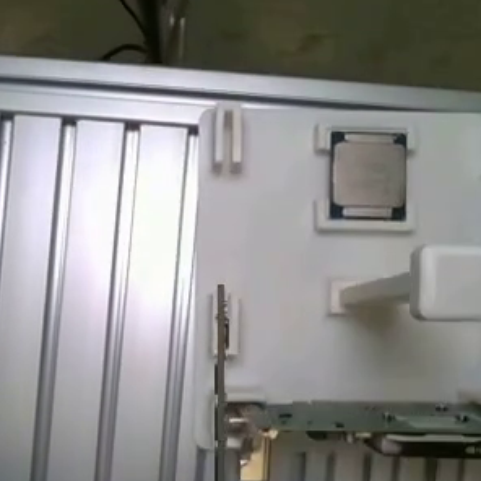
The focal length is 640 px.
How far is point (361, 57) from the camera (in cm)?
125.4
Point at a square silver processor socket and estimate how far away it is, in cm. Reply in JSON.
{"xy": [368, 161], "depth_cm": 37.1}
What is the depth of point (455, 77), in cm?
125.1
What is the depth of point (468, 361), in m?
0.377
